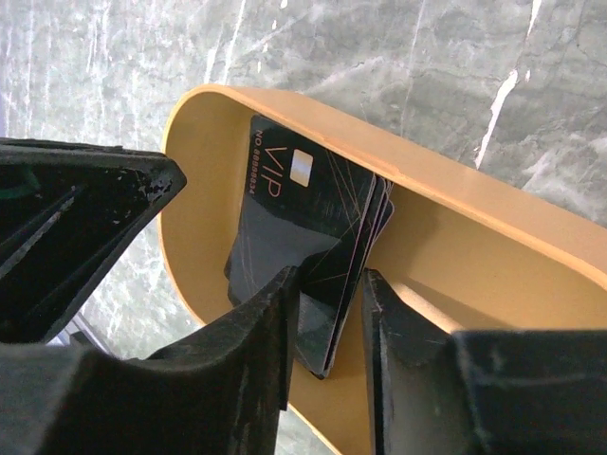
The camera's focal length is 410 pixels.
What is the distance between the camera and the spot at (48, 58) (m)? I'd say 0.353 m.
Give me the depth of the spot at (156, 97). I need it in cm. 25.5 cm, roughly.
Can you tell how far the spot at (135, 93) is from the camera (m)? The depth is 0.272 m.
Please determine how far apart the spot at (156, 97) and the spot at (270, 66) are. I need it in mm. Around 101 mm.
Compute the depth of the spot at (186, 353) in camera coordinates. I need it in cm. Around 7.6 cm.
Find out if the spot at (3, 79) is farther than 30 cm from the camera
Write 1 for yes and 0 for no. 1
